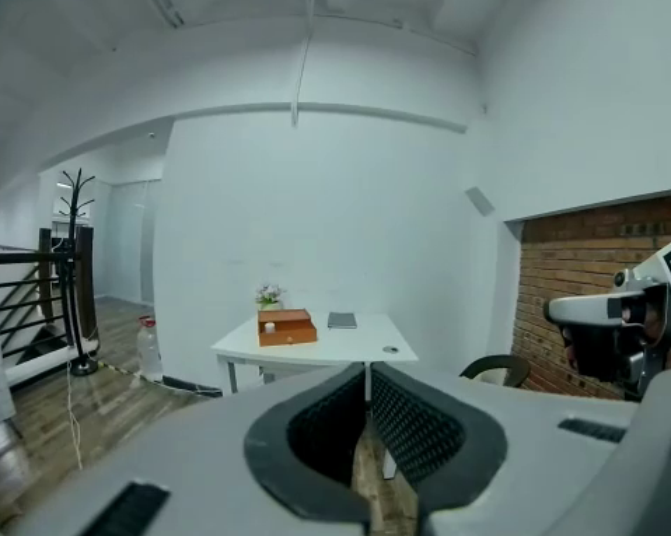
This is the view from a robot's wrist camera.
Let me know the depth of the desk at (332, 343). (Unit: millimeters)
around 901 millimeters
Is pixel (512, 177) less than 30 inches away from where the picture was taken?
no
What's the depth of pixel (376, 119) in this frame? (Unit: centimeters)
around 129.3 centimeters
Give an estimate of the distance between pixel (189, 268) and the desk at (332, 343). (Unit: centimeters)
around 119.2 centimeters
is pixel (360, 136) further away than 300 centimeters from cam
no
